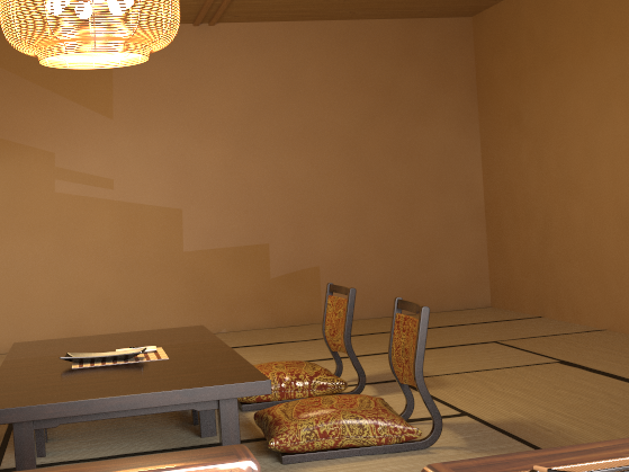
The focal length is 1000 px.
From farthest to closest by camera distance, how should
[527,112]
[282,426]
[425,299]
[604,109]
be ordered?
[425,299]
[527,112]
[604,109]
[282,426]

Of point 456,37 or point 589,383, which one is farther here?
point 456,37

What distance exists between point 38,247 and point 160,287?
0.99 meters

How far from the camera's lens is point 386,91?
27.5 feet

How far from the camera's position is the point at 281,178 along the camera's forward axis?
819 centimetres

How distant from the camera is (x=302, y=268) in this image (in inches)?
324

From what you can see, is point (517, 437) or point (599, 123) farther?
point (599, 123)

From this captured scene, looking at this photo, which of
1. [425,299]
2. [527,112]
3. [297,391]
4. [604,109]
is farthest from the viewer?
[425,299]

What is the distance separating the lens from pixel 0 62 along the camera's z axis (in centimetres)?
767

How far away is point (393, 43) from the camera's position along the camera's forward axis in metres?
8.40

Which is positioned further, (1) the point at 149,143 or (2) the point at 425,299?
(2) the point at 425,299

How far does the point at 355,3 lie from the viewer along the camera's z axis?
766cm

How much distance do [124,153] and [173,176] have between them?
16.8 inches

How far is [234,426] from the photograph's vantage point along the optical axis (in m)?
3.60

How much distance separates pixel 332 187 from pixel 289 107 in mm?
748

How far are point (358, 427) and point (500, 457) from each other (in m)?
2.10

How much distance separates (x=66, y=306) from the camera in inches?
307

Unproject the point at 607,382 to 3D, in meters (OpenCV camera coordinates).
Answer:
(1.43, 0.72, 4.90)

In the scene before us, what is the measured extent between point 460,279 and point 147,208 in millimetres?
2717

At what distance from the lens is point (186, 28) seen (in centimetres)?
800

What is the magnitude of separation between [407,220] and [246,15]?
7.10ft

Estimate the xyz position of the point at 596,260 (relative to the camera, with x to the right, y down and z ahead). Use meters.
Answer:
(1.92, 0.17, 6.79)

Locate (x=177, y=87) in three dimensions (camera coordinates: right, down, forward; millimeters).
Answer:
(-1100, -1190, 7985)
